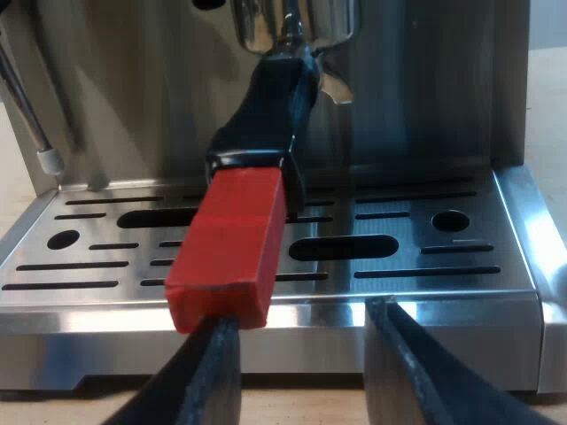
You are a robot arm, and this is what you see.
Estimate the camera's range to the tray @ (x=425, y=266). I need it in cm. approximately 26.0 centimeters
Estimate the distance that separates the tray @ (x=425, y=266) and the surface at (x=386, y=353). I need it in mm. approximately 158 millimeters
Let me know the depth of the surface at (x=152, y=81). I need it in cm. approximately 32.4 centimeters
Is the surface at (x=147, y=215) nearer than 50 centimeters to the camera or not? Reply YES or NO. YES
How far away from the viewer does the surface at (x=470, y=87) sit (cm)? approximately 30.6 centimeters
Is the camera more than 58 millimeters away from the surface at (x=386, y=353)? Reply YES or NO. YES
